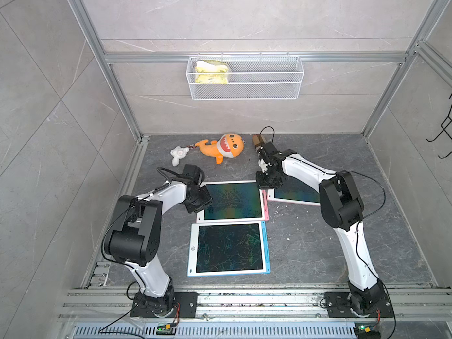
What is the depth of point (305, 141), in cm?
120.5
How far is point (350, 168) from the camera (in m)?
1.100
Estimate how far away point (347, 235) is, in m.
0.610
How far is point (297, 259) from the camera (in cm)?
83.9
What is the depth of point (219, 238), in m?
0.888
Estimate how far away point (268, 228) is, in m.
0.912
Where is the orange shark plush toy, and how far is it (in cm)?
(229, 145), 107.0 cm
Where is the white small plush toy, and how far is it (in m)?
(178, 153), 1.100 m
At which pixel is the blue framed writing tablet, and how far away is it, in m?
(218, 248), 0.860 m
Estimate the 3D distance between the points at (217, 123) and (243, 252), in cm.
63.5
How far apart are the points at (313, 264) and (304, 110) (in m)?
0.678
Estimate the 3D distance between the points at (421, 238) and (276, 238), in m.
0.558
